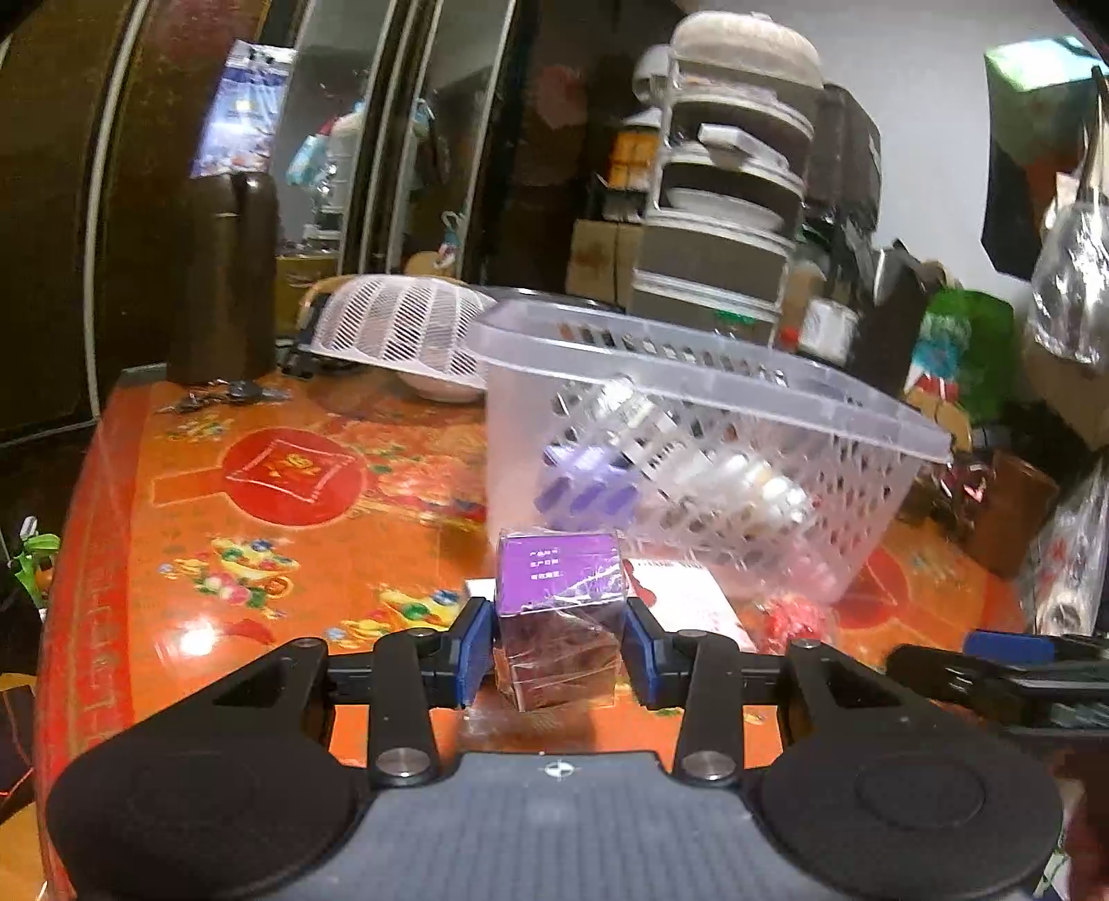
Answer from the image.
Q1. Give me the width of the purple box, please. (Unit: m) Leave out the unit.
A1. 0.033

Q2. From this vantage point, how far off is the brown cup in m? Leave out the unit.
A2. 0.384

